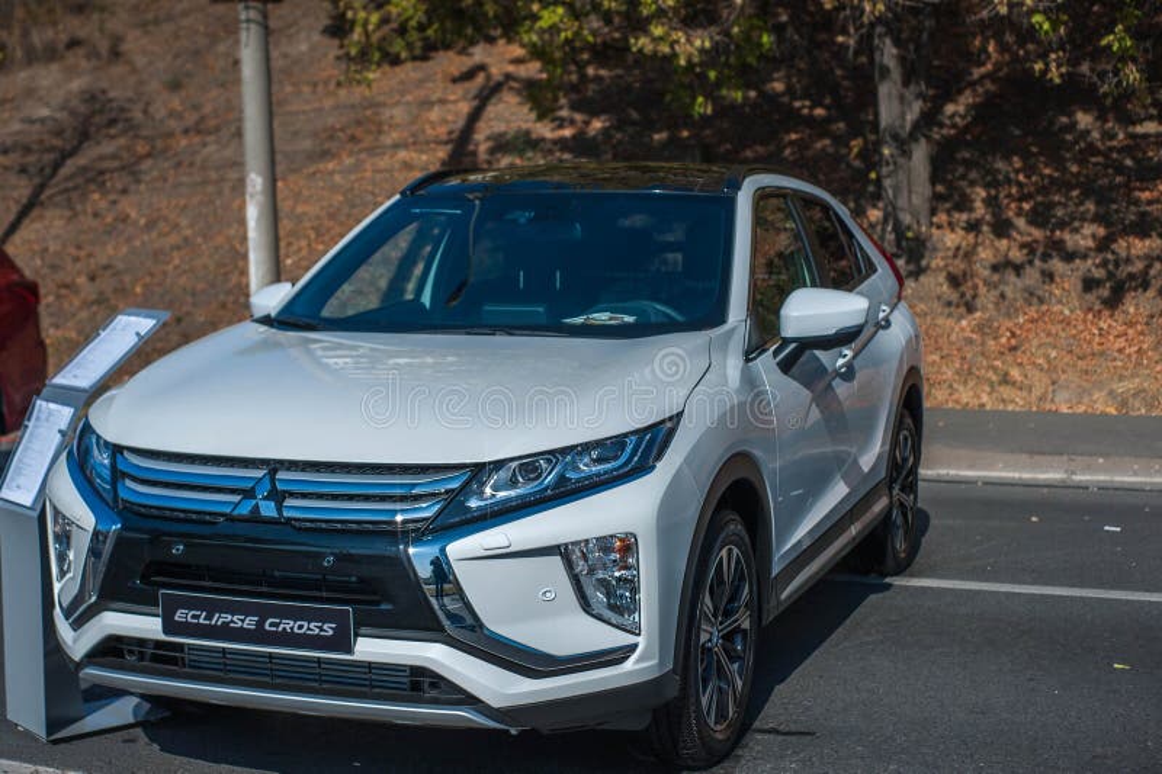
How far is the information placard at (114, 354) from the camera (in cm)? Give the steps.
Edges: (48, 383), (167, 313)
Physical span ≈ 43.8 cm
Span in the image = √((167 − 48)² + (383 − 313)²) = 138 px
Focal length ≈ 1490 px
Depth = focal length × physical span / span in the image = 1490 × 43.8 / 138 = 472.9 cm
